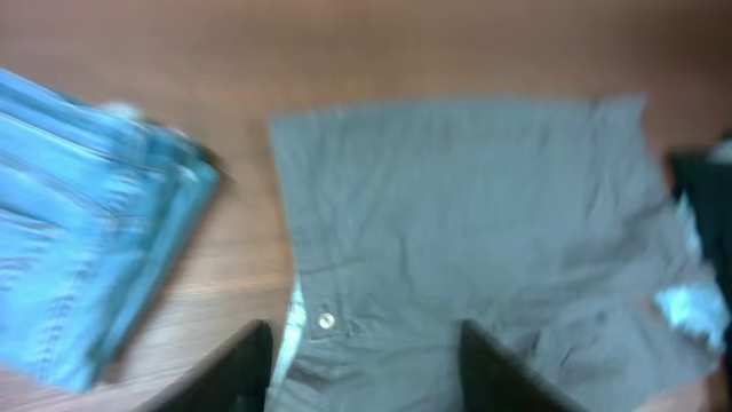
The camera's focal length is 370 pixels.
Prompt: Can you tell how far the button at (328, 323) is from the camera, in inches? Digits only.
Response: 15.2

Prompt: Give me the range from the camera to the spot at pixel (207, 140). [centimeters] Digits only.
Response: 41.1

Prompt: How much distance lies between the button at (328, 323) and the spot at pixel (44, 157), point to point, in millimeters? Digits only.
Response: 300

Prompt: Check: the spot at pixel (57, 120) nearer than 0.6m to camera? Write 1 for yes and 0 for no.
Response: 1

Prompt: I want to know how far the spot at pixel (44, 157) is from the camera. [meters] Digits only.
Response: 0.320

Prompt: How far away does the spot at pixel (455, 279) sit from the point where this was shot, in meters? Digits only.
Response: 0.424

